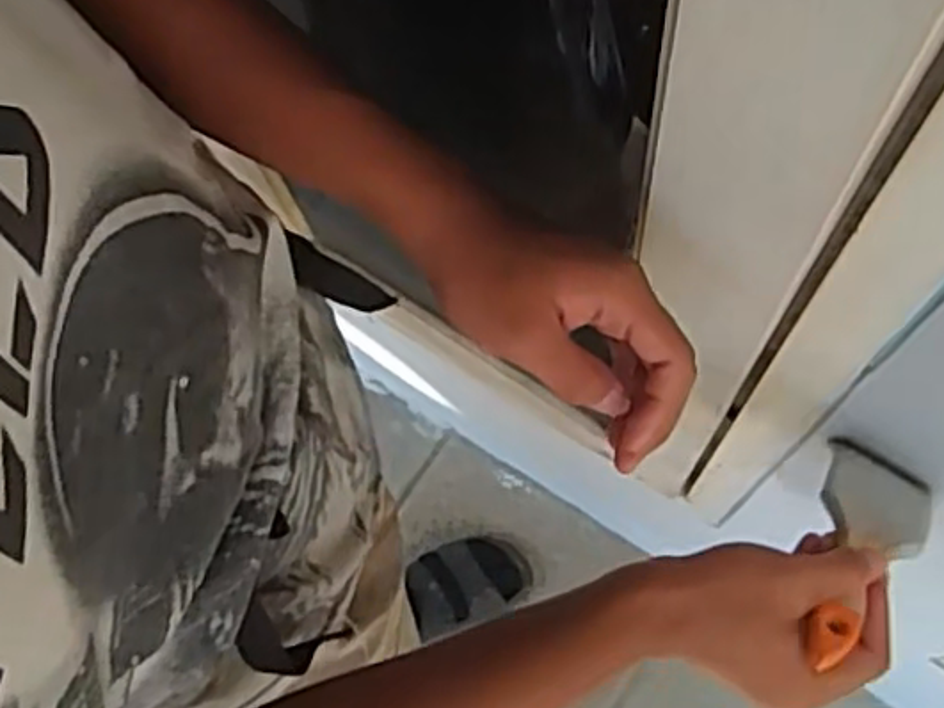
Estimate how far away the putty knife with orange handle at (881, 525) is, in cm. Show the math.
Edge pixels: (854, 441), (824, 672)
Actual size ≈ 12.5 cm
Apparent size = √((854 - 824)² + (672 - 441)²) = 233 px
Focal length ≈ 1050 px
Distance = focal length × actual size / apparent size = 1050 × 12.5 / 233 = 56.3 cm
